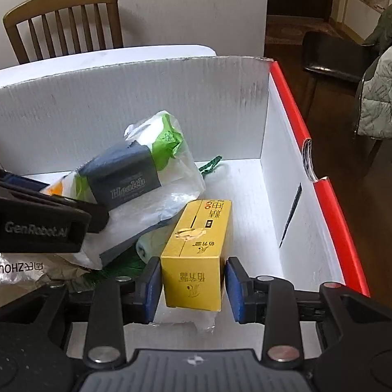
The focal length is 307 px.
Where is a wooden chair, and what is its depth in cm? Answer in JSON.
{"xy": [67, 25], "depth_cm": 95.1}
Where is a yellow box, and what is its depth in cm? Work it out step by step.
Pixel: (197, 246)
Opposite edges: (163, 249), (222, 256)
Apparent span = √((222 − 163)² + (256 − 249)²) = 59 px
True span ≈ 2.7 cm
Depth = focal length × true span ÷ apparent span = 307 × 2.7 ÷ 59 = 14.0 cm
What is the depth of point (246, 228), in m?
0.249
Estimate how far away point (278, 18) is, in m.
2.405
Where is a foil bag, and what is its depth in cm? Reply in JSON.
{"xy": [5, 274], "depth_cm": 17.4}
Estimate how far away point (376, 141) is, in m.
1.163
